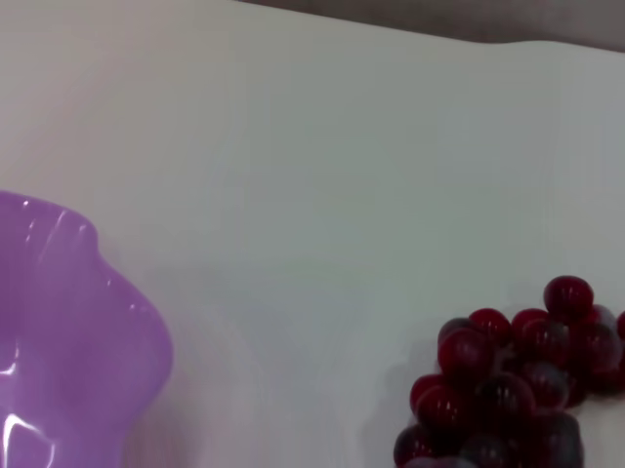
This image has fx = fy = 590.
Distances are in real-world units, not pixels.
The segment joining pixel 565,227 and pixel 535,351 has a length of 113 mm.
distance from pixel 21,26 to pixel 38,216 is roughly 337 mm
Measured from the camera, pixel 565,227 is 317 mm away.
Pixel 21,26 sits 492 mm from the camera.
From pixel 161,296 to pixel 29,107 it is 205 mm.
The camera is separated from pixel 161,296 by 276 mm.
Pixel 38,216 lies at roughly 232 mm from the camera.
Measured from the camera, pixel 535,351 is 227 mm away.
